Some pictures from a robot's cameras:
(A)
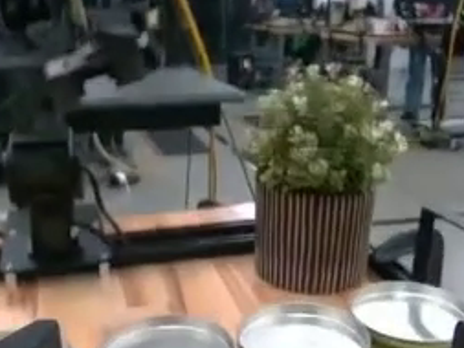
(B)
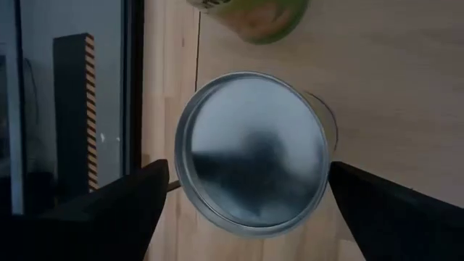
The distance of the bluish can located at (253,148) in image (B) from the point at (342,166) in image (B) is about 39 mm.
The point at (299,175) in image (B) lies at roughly 102 mm from the camera.
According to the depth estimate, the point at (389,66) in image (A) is 4443 mm from the camera.
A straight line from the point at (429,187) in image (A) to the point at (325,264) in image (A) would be 2736 mm long.
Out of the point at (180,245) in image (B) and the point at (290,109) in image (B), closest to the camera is the point at (290,109) in image (B).
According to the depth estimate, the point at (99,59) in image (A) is 495 mm from the camera.
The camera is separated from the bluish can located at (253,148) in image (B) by 108 mm.
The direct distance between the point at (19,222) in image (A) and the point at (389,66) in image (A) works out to 4028 mm.
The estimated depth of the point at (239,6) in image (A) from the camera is 4753 mm.
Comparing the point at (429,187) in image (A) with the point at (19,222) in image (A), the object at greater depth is the point at (429,187) in image (A).
